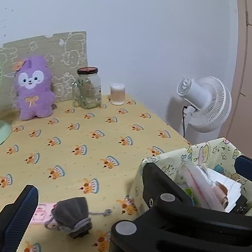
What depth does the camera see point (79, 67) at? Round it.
24 in.
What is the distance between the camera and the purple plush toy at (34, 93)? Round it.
19 in.
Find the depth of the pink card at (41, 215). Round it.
8 in.
